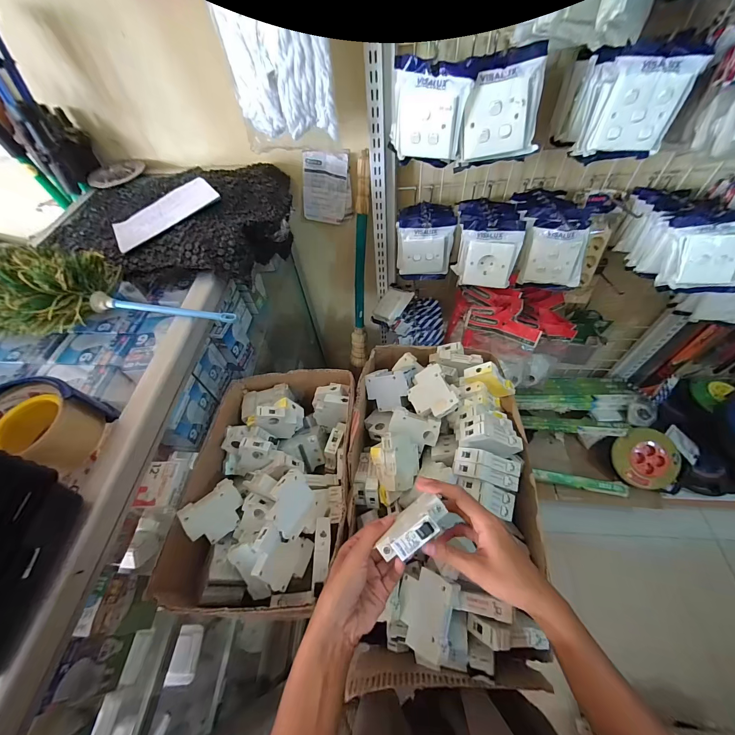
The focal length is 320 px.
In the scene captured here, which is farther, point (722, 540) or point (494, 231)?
point (722, 540)

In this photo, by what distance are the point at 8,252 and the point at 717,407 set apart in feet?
6.61

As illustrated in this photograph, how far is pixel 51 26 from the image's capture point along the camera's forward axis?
0.60m

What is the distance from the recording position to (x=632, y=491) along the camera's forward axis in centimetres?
119.1

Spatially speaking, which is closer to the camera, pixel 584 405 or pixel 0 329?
pixel 0 329

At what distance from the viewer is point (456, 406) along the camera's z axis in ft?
1.58

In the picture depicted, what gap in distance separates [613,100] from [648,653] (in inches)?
74.96

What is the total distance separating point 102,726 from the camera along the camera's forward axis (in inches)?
20.96

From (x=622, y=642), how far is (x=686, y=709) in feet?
1.32

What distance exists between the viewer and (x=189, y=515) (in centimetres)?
43.8

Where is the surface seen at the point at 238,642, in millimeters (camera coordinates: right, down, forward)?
(-305, 647, 760)

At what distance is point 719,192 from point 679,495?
41.65 inches

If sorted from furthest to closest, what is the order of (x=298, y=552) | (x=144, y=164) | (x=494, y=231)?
(x=144, y=164) → (x=494, y=231) → (x=298, y=552)

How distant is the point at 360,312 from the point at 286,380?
469mm

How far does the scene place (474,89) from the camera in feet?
1.49

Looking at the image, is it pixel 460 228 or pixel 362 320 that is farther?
pixel 362 320

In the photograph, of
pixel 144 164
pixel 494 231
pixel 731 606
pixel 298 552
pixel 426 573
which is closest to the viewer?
pixel 426 573

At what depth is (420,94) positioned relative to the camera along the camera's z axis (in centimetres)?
47.8

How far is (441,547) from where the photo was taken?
31.8 centimetres

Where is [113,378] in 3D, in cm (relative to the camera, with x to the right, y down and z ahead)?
(-38.7, 1.6, 49.2)

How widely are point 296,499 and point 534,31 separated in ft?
2.30

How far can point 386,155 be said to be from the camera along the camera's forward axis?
67.5 cm

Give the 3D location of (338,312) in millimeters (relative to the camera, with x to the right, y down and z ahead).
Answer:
(-107, -202, 1178)
